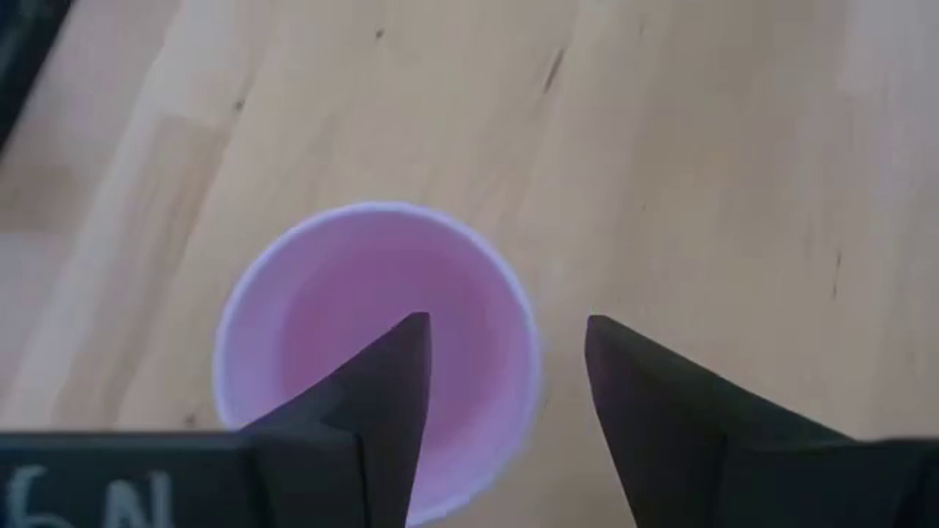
Which way and how far, horizontally and vertically, to line the fingers up with the cup at <308, 280> (millimetres)? Answer: 59 mm to the left and 1 mm up.
